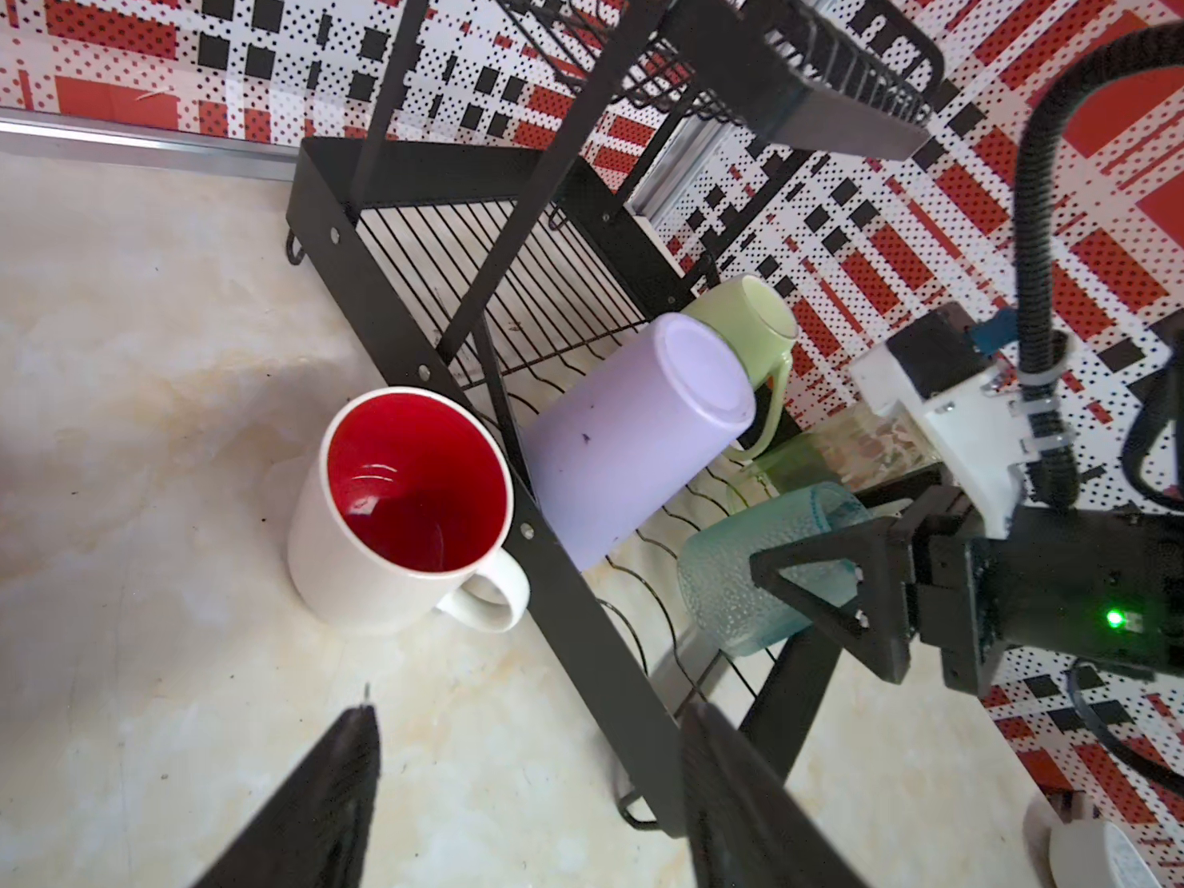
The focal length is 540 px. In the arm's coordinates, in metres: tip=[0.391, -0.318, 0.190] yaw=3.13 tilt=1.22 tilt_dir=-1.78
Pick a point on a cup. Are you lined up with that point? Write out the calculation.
Cup: at (648, 419)
Spot straight below the gripper: (314, 833)
Error right in the image ≈ 0.080 m
Error up in the image ≈ 0.131 m
Image right, in the arm's axes = (cos(yaw), sin(yaw)) = (cos(3.13), sin(3.13)) = (-1.000, 0.012)
Image up, in the arm's axes = (-sin(yaw), cos(yaw)) = (-0.012, -1.000)
Move = error right * image right + error up * image up = 0.080 * (-1.000, 0.012) + 0.131 * (-0.012, -1.000) = (-0.082, -0.130) m
Target = tip + move = (0.391, -0.318) + (-0.082, -0.130) = (0.309, -0.448) m
Distance to move = sqrt((-0.082)^2 + (-0.130)^2) = 0.154 m
Lined up (within 0.02 m)? 0.154 >= 0.02, so no
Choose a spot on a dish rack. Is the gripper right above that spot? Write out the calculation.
Dish rack: at (488, 268)
Spot straight below the gripper: (314, 833)
Error right in the image ≈ 0.002 m
Error up in the image ≈ 0.185 m
Image right, in the arm's axes = (cos(yaw), sin(yaw)) = (cos(3.13), sin(3.13)) = (-1.000, 0.012)
Image up, in the arm's axes = (-sin(yaw), cos(yaw)) = (-0.012, -1.000)
Move = error right * image right + error up * image up = 0.002 * (-1.000, 0.012) + 0.185 * (-0.012, -1.000) = (-0.004, -0.185) m
Target = tip + move = (0.391, -0.318) + (-0.004, -0.185) = (0.387, -0.503) m
Distance to move = sqrt((-0.004)^2 + (-0.185)^2) = 0.185 m
Lined up (within 0.02 m)? 0.185 >= 0.02, so no
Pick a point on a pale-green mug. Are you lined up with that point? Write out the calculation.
Pale-green mug: at (744, 308)
Spot straight below the gripper: (314, 833)
Error right in the image ≈ 0.191 m
Error up in the image ≈ 0.272 m
Image right, in the arm's axes = (cos(yaw), sin(yaw)) = (cos(3.13), sin(3.13)) = (-1.000, 0.012)
Image up, in the arm's axes = (-sin(yaw), cos(yaw)) = (-0.012, -1.000)
Move = error right * image right + error up * image up = 0.191 * (-1.000, 0.012) + 0.272 * (-0.012, -1.000) = (-0.194, -0.270) m
Target = tip + move = (0.391, -0.318) + (-0.194, -0.270) = (0.197, -0.588) m
Distance to move = sqrt((-0.194)^2 + (-0.270)^2) = 0.332 m
Lined up (within 0.02 m)? 0.332 >= 0.02, so no
